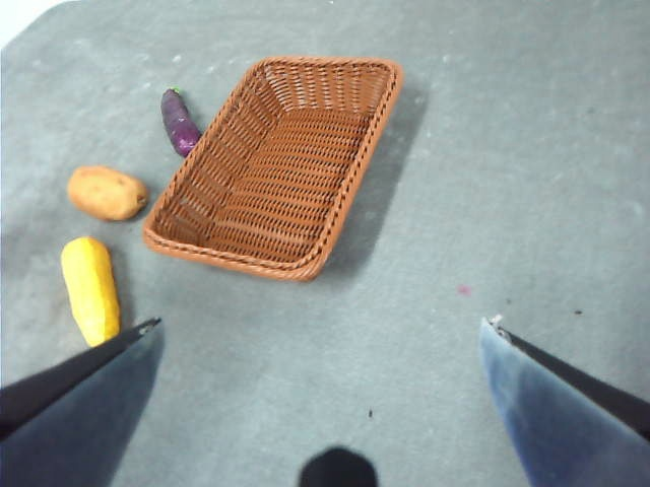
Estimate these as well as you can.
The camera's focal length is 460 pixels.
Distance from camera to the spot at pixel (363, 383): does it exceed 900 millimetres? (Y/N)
N.
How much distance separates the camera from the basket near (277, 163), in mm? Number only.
522
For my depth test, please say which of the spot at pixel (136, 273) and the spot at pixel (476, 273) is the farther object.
spot at pixel (136, 273)
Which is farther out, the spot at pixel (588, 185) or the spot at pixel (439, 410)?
spot at pixel (588, 185)
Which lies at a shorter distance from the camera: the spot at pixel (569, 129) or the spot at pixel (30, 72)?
spot at pixel (569, 129)
